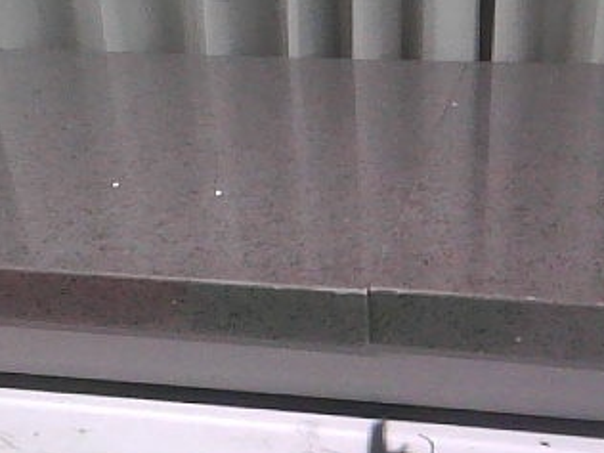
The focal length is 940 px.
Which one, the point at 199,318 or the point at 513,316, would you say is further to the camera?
the point at 199,318

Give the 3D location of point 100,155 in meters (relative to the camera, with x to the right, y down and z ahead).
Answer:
(-0.175, -0.061, 0.833)

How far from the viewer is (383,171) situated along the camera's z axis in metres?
0.774

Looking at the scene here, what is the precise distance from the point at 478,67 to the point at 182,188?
0.488 metres

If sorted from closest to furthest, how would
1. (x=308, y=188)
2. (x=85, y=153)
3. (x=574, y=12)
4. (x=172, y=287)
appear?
1. (x=172, y=287)
2. (x=308, y=188)
3. (x=85, y=153)
4. (x=574, y=12)

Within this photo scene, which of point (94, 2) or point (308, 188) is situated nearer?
point (308, 188)

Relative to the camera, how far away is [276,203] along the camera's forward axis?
0.712 meters

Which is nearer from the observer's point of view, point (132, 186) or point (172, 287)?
point (172, 287)

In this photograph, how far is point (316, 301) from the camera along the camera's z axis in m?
0.573

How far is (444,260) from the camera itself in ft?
1.964

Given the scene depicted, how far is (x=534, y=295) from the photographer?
1.803 ft

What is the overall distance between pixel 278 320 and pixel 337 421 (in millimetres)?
79

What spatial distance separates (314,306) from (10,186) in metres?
0.316

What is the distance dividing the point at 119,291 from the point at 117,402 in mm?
85

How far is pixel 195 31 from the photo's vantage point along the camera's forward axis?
1141 mm

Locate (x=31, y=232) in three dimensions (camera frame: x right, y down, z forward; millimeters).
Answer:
(-191, 5, 677)

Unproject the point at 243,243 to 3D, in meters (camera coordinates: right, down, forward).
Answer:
(-0.039, 0.012, 0.640)

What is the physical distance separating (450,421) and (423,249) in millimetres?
114

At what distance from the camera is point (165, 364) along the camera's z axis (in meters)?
0.631

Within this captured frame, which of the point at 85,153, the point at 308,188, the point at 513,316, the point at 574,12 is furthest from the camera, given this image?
the point at 574,12

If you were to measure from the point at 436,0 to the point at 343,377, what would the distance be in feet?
2.052

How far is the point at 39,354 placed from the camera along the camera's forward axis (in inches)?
25.65

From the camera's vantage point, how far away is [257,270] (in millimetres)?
599
